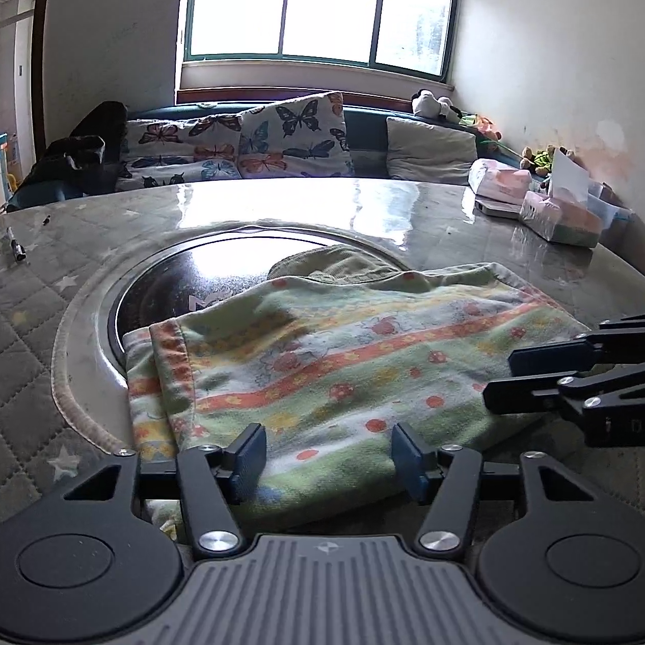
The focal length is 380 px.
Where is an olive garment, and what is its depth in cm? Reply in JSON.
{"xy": [332, 266], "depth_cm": 30.4}
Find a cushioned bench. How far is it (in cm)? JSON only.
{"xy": [236, 151], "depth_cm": 160.9}
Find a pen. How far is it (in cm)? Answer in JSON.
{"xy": [17, 245], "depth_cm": 30.7}
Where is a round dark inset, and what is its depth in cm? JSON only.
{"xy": [175, 284], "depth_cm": 29.2}
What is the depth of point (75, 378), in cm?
19.6
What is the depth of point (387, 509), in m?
0.153
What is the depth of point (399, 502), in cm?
15.5
